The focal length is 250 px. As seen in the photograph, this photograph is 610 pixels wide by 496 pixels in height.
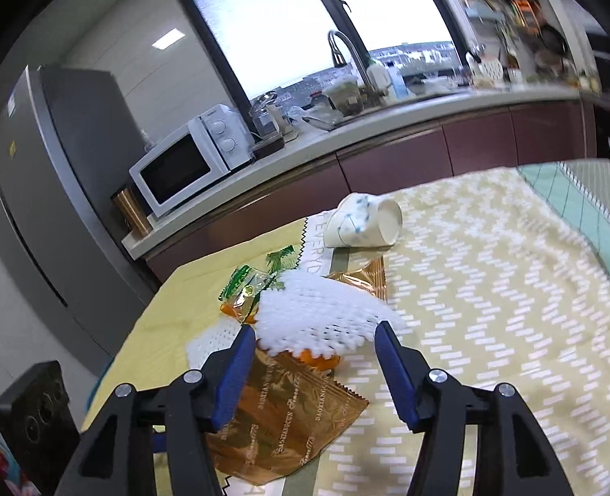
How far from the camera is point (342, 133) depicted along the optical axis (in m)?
0.605

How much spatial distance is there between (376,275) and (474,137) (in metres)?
0.712

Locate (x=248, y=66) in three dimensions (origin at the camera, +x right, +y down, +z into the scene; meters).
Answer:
(-0.302, -0.956, 1.028)

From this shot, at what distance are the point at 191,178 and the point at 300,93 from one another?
2.312 ft

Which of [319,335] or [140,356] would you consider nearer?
[319,335]

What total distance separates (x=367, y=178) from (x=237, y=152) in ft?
1.496

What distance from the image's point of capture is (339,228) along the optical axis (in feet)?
0.951

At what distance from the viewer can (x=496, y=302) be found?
15.4 centimetres

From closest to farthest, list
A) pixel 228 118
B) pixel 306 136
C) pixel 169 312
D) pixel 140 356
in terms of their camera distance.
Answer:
pixel 140 356 < pixel 169 312 < pixel 228 118 < pixel 306 136

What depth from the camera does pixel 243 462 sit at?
109mm

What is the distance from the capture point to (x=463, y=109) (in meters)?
0.557

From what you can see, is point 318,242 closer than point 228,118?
Yes

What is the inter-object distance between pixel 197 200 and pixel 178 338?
1.793 feet

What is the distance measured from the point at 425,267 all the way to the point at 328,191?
494 mm

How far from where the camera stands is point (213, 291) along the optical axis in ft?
1.200

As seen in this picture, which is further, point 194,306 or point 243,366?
point 194,306

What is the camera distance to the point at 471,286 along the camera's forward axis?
0.179 meters

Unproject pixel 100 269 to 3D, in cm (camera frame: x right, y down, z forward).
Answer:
(-70.5, 5.5, 64.0)

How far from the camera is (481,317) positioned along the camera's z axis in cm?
15.3

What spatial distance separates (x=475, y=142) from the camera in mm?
606

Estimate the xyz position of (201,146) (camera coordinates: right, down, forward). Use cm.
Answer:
(-35.4, -35.0, 75.2)

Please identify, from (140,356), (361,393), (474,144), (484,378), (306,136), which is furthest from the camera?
(306,136)

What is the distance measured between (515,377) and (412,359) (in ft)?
0.351
